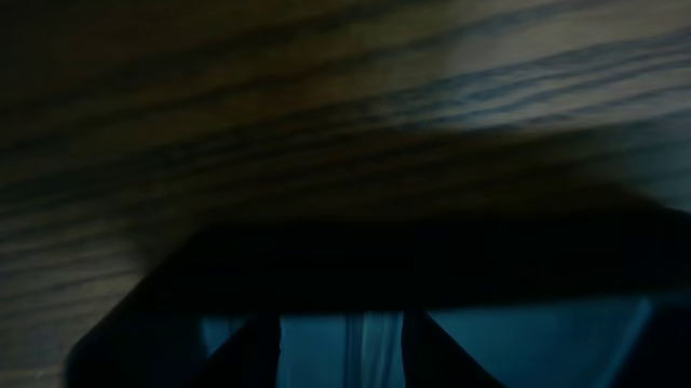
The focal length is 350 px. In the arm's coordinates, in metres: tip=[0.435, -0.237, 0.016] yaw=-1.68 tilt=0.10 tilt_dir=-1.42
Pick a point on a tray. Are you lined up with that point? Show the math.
Tray: pixel (323, 253)
Where the gripper would land: (334, 276)
Offset right in the image ≈ -0.005 m
Offset up in the image ≈ 0.019 m
Image right, in the arm's axes = (cos(yaw), sin(yaw)) = (cos(-1.68), sin(-1.68)) = (-0.109, -0.994)
Image up, in the arm's axes = (-sin(yaw), cos(yaw)) = (0.994, -0.109)
Move = offset right * image right + offset up * image up = -0.005 * (-0.109, -0.994) + 0.019 * (0.994, -0.109) = (0.019, 0.003) m
Target = tip + move = (0.435, -0.237) + (0.019, 0.003) = (0.454, -0.234) m
Length of the move = sqrt(0.019^2 + 0.003^2) = 0.019 m
Lined up (within 0.02 m)? 0.019 < 0.02, so yes
